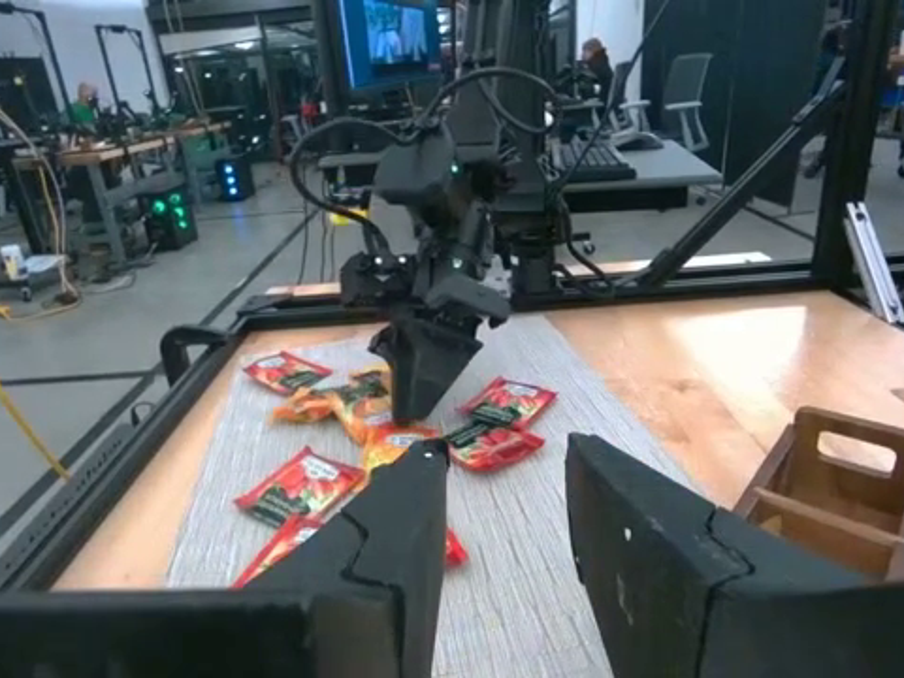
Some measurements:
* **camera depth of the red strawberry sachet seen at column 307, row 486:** 45.3cm.
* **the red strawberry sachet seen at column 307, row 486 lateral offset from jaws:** Left by 11.2cm.
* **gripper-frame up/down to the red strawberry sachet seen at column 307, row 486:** Down by 19.8cm.
